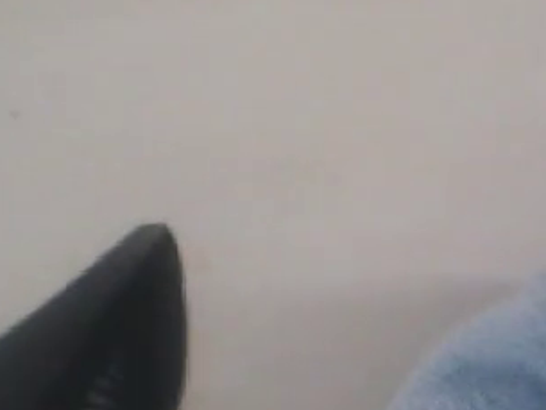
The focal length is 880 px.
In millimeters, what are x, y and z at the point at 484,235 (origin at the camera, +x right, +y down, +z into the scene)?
(79, 12, 327)

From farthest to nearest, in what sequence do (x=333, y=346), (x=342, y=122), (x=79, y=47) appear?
1. (x=79, y=47)
2. (x=342, y=122)
3. (x=333, y=346)

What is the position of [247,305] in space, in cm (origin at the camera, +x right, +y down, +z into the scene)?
(-0.9, 3.8, 34.9)

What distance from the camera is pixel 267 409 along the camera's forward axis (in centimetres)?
33.0

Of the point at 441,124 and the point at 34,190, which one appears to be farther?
the point at 34,190

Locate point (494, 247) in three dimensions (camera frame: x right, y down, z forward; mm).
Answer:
(82, 16, 323)

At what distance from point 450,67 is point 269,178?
0.293 feet

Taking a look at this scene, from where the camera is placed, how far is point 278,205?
1.193 ft

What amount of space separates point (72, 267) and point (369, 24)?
163 millimetres

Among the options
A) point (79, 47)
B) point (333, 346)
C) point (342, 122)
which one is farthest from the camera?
point (79, 47)

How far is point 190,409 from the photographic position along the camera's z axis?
1.115ft

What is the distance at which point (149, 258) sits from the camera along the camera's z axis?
105 mm

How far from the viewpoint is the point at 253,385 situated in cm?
33.5

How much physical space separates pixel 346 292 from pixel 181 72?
14.0 cm

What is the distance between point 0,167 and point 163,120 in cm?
7.9

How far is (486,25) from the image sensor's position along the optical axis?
0.367m

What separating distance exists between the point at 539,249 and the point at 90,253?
7.27 inches

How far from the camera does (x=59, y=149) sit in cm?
41.6

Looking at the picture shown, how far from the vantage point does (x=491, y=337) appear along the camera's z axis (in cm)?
30.7

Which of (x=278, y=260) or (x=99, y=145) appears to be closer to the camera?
(x=278, y=260)

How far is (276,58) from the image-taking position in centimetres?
39.8

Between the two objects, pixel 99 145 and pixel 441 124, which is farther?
pixel 99 145

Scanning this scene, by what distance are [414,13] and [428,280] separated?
4.95 inches
